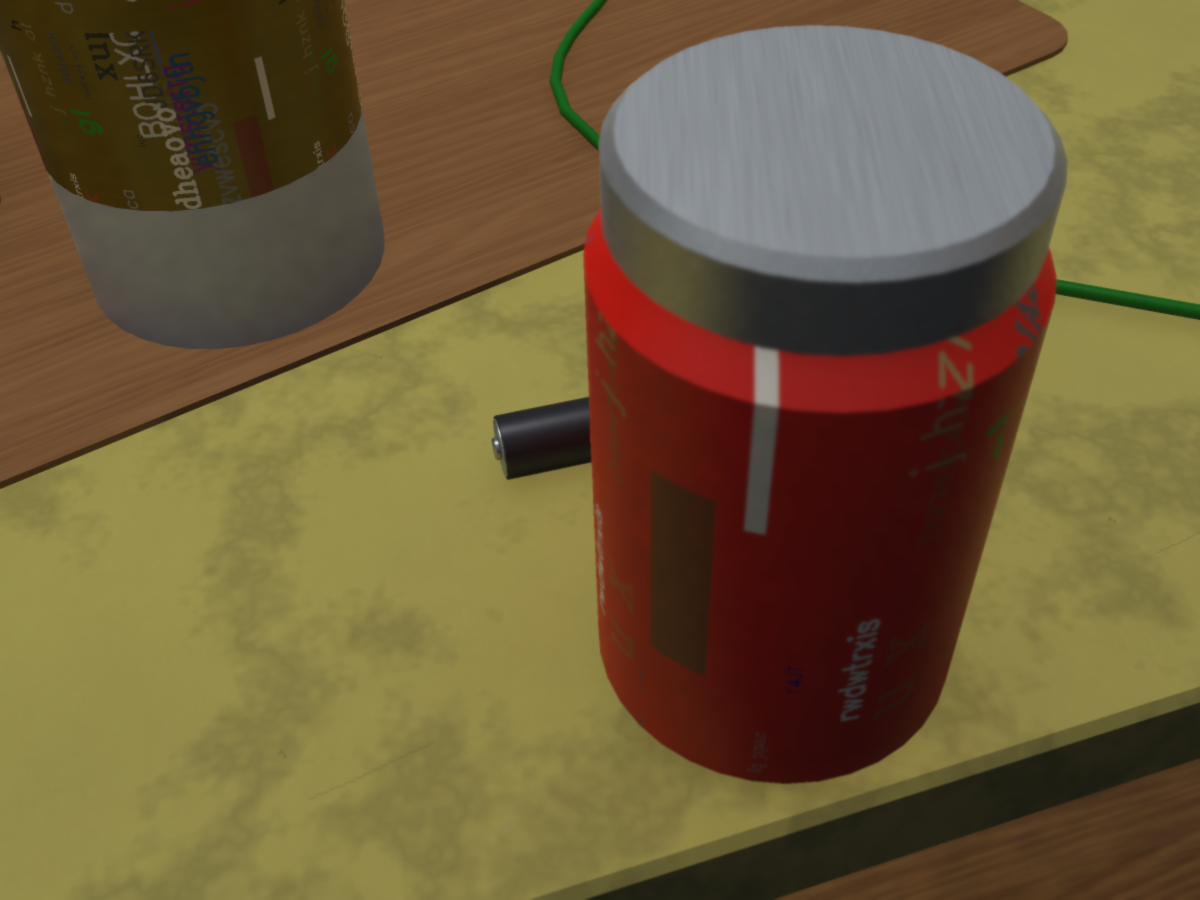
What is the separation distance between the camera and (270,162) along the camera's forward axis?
11.14 inches

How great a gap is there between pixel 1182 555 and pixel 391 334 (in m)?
0.19

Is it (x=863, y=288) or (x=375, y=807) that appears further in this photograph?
(x=375, y=807)

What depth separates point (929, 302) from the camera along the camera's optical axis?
150 mm

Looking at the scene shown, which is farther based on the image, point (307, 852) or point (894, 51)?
point (307, 852)

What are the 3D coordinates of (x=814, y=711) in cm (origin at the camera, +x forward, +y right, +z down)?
(20.4, 3.4, 4.2)

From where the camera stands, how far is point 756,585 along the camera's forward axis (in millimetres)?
183

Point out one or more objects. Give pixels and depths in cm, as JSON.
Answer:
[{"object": "jar", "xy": [807, 383], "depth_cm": 15.8}]

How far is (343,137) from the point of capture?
0.30 meters

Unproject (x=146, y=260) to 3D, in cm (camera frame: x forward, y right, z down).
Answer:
(29.3, -10.4, -4.3)

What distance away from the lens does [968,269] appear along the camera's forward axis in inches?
5.86

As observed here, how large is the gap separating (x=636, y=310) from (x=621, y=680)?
83mm

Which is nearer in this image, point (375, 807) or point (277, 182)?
point (375, 807)

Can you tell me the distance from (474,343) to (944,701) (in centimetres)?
14.2

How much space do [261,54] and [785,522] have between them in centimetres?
16.3

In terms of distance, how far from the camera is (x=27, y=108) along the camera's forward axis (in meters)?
0.28

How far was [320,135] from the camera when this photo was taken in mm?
290

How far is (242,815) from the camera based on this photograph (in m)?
0.22
